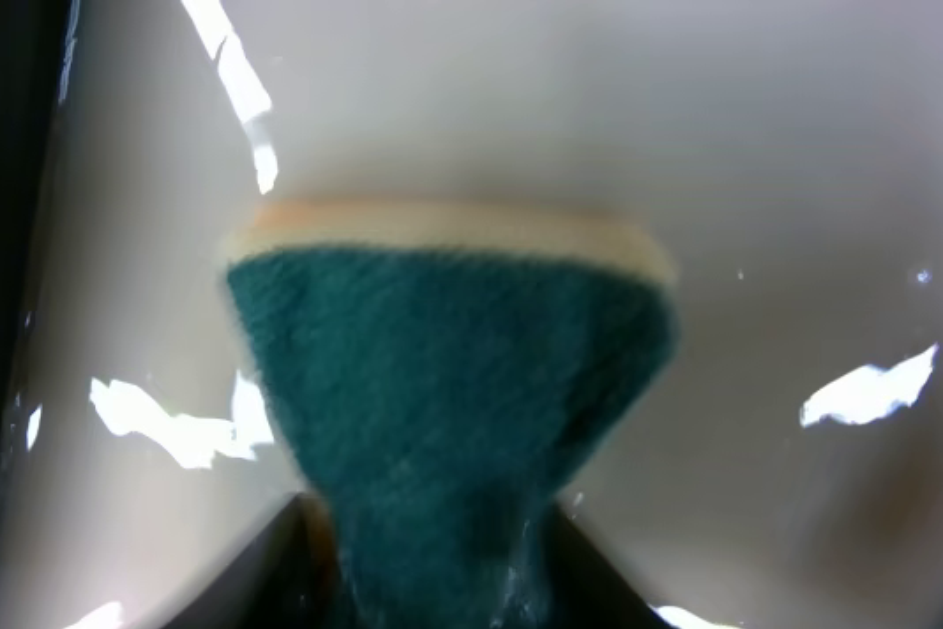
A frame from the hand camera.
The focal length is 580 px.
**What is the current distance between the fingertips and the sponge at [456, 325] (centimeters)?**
3.8 cm.

